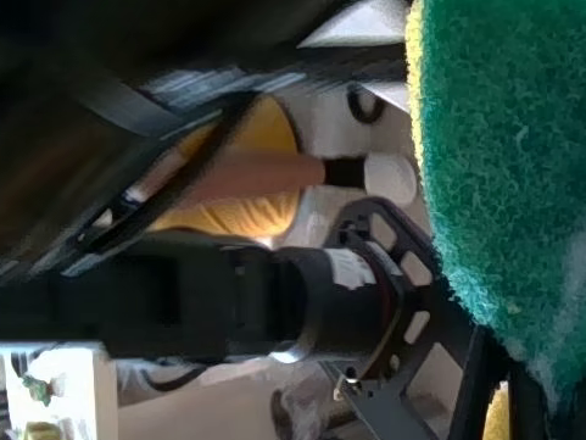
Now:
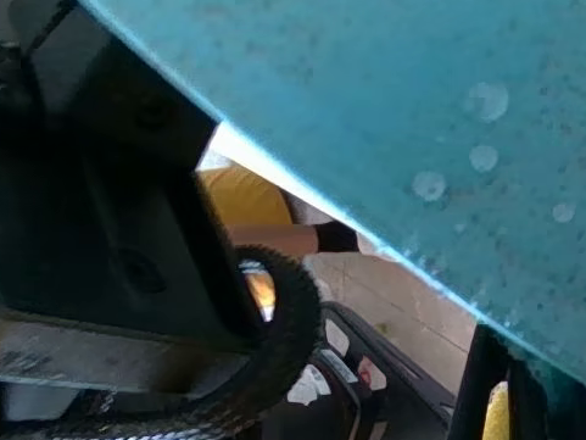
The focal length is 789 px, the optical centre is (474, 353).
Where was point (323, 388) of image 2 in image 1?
[368, 276]
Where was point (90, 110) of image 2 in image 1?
out of view
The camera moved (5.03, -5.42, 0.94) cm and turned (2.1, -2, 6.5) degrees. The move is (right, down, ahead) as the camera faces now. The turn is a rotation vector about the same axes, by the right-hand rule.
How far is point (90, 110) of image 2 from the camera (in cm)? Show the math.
In image 1: out of view, so can't triangulate
Depth by eye: about 13.4 cm
